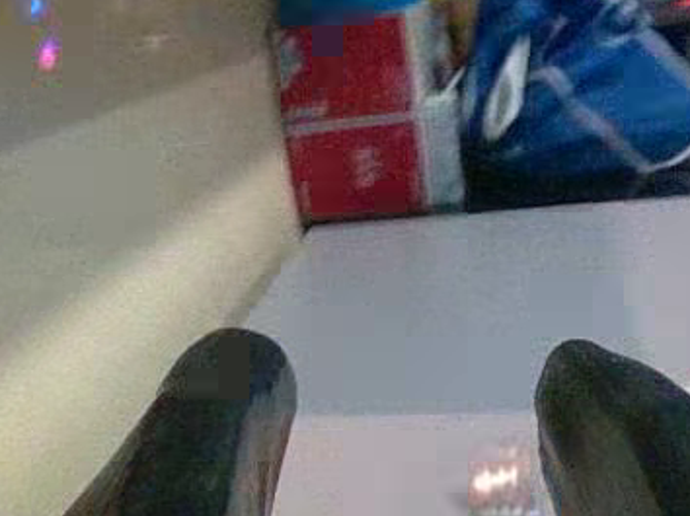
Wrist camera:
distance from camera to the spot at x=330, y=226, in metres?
0.818 metres
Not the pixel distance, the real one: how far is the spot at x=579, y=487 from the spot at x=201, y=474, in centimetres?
4.5 centimetres
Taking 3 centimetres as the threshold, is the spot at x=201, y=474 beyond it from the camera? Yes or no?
Yes
